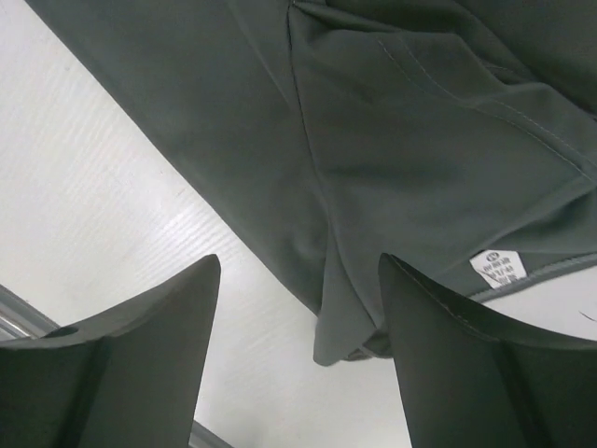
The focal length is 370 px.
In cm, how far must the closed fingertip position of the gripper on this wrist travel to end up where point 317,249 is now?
7.9

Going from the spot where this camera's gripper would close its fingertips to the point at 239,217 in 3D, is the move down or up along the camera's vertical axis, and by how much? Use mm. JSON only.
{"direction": "up", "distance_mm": 24}

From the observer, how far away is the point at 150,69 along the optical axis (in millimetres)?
189

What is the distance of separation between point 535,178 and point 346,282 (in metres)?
0.122

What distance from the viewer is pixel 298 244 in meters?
0.230

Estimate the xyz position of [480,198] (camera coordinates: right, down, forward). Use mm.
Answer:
(97, -16, 193)

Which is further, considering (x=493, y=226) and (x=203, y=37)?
(x=493, y=226)

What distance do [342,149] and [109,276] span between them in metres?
0.200

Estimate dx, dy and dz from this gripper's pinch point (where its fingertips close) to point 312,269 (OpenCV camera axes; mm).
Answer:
(10, 9, 90)

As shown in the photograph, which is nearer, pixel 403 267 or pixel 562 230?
pixel 403 267

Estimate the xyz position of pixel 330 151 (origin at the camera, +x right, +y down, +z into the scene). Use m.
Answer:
(0.016, -0.041, 0.192)

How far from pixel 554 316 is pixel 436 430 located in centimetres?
19.2

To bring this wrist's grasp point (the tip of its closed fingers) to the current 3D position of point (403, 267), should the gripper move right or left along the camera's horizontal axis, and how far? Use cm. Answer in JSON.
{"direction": "right", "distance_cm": 3.9}

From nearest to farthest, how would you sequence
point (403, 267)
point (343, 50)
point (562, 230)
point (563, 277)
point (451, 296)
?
1. point (451, 296)
2. point (403, 267)
3. point (343, 50)
4. point (562, 230)
5. point (563, 277)

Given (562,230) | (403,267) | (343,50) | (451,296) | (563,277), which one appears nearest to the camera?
(451,296)

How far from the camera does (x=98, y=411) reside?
0.213ft

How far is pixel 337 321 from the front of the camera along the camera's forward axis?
250 millimetres

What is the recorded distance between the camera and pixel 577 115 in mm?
165

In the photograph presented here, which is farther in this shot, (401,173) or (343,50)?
(401,173)

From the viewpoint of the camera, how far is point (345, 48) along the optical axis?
16.6cm

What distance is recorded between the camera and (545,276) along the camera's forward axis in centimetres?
21.7

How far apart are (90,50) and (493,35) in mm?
197

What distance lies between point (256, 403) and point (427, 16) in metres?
0.316

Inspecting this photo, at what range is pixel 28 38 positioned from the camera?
0.192m

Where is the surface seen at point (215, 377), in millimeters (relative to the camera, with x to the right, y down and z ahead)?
(-74, 130, 316)

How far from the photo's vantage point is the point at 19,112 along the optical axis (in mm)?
215

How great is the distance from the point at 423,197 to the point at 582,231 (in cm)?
8.3
